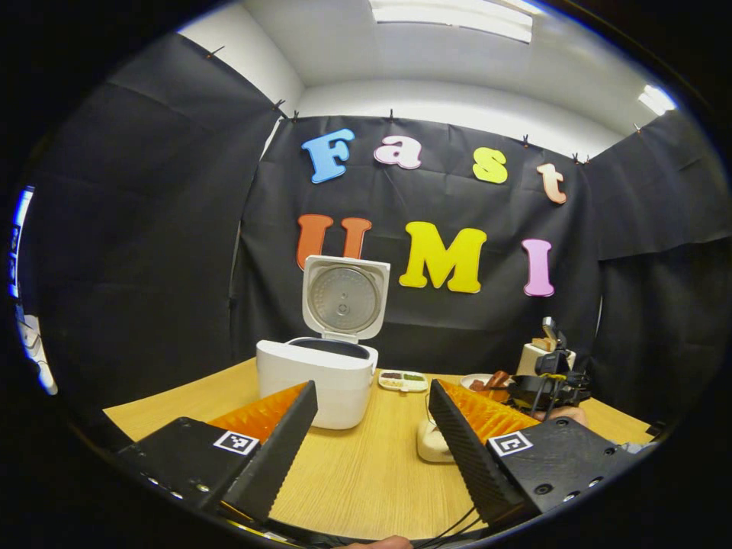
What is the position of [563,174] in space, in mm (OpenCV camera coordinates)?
(1125, -679, 947)

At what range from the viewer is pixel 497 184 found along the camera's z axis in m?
0.979

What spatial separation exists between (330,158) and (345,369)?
108.6 centimetres

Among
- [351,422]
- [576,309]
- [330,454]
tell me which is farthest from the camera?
[576,309]

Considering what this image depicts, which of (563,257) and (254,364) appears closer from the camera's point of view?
(254,364)

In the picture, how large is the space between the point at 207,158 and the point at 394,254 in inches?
37.66

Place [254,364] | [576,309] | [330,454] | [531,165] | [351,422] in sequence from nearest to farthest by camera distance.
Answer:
[330,454] → [351,422] → [254,364] → [576,309] → [531,165]

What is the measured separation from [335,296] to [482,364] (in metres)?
0.740

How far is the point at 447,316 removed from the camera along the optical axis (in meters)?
0.940

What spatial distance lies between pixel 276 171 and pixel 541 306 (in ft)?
4.840

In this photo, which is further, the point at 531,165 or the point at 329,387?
the point at 531,165

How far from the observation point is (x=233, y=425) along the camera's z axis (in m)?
0.078

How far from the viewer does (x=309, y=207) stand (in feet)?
3.416

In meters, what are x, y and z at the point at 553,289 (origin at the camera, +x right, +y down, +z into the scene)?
(0.883, 0.077, 0.898)

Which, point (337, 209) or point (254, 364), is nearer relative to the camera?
point (254, 364)

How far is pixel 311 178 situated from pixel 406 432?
116.4 centimetres

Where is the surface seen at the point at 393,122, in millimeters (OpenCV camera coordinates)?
(130, -934, 1069)

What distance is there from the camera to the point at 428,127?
3.433 ft

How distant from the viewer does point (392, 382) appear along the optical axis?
0.669m

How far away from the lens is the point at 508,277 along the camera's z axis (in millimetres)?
928

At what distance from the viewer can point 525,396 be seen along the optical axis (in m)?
0.195

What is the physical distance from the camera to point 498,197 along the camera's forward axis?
38.25 inches

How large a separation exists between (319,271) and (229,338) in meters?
0.700
